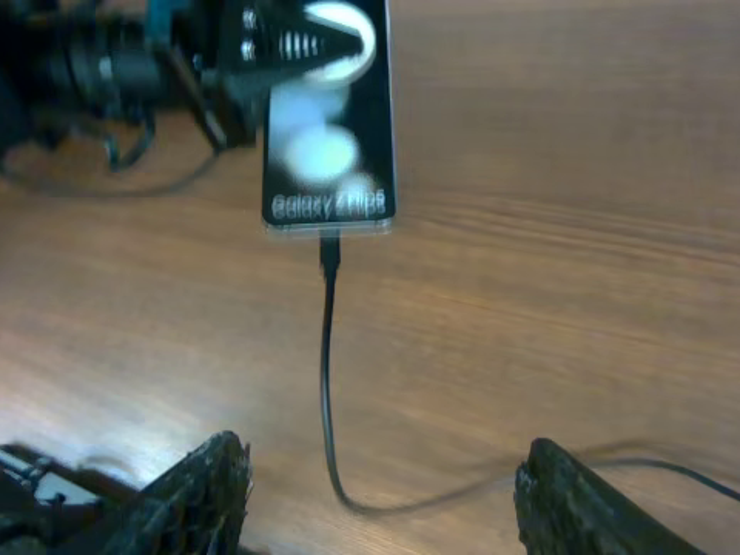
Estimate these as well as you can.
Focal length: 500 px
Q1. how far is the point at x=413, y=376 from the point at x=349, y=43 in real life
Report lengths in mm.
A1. My estimate is 263 millimetres.

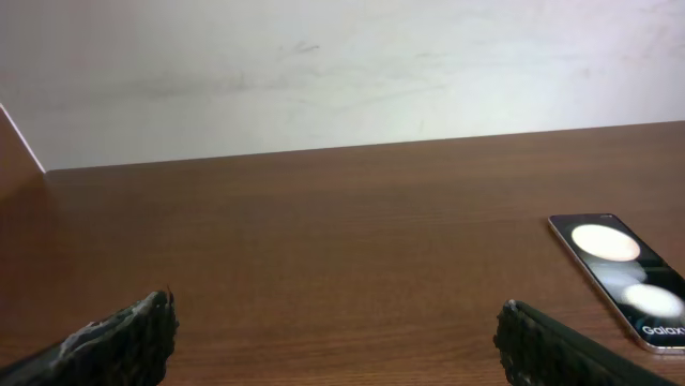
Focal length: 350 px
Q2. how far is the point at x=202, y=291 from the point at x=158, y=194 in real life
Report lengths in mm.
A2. My estimate is 250 millimetres.

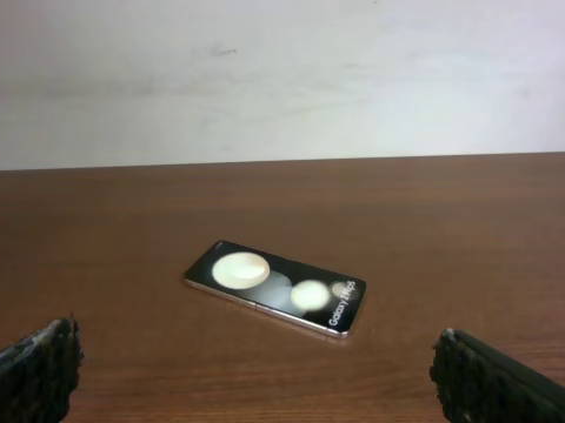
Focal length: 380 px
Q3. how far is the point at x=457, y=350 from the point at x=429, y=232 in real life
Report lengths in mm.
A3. My estimate is 374 millimetres.

